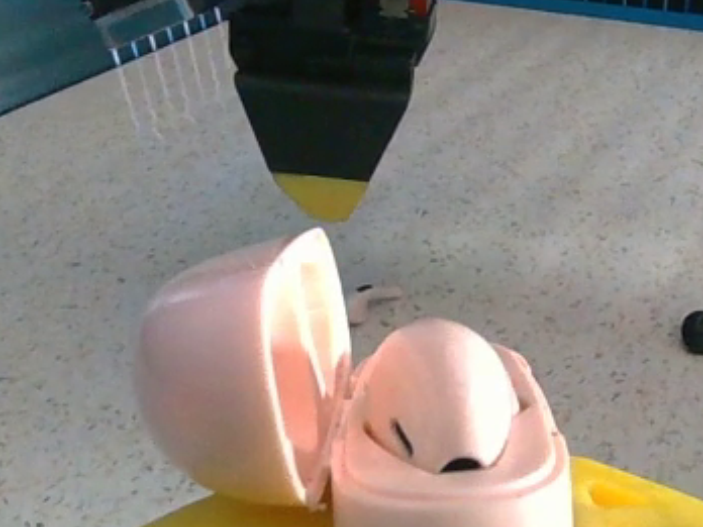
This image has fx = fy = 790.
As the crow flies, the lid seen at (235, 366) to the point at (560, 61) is 527 mm.
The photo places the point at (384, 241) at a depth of 384 mm.
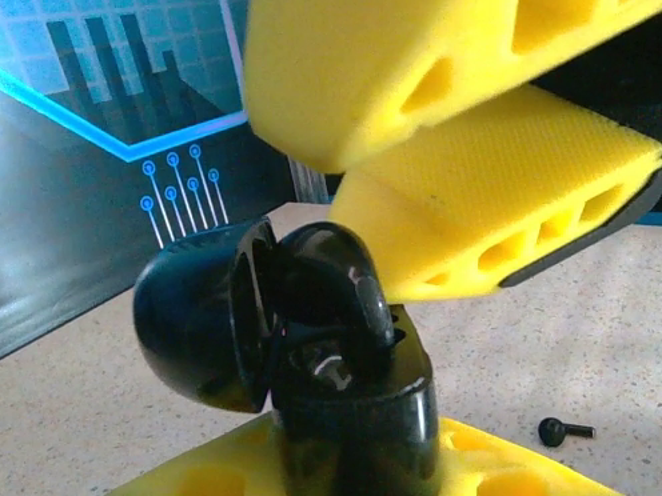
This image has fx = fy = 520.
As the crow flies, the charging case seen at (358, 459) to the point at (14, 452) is 427 mm.
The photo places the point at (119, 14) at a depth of 600 mm.
